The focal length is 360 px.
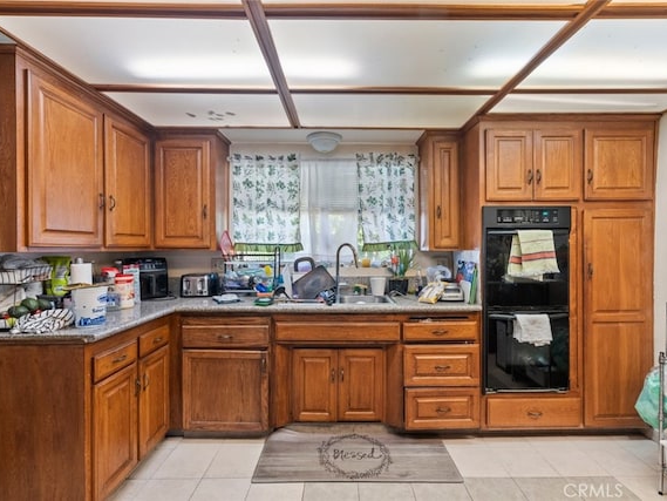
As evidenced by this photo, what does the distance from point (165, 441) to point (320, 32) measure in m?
2.60

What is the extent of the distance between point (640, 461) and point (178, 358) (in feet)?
9.81

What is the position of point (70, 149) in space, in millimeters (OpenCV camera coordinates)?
(-1407, -541, 1961)

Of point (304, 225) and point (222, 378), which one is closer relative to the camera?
point (222, 378)

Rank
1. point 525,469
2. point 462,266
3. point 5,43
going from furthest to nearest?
1. point 462,266
2. point 525,469
3. point 5,43

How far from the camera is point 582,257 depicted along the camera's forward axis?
238cm

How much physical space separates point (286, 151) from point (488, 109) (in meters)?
1.67

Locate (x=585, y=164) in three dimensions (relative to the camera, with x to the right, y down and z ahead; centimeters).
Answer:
(172, -58, 239)

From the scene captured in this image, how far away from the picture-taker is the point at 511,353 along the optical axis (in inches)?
93.9

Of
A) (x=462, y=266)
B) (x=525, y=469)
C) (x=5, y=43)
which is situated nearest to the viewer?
(x=5, y=43)

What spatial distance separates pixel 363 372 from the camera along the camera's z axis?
2501mm

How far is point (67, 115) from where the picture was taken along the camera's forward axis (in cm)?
193

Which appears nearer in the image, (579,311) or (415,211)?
(579,311)

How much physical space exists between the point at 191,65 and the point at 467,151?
1938mm

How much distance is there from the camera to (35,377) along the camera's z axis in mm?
1640

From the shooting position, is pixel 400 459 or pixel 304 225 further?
pixel 304 225

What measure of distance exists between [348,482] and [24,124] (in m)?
2.42

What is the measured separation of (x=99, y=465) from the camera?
171 cm

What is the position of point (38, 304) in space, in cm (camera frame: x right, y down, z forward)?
(-144, 26, 179)

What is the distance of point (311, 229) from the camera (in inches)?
126

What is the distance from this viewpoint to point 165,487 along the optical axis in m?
1.98

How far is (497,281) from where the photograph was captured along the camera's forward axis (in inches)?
94.1

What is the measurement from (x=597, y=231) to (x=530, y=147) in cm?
73
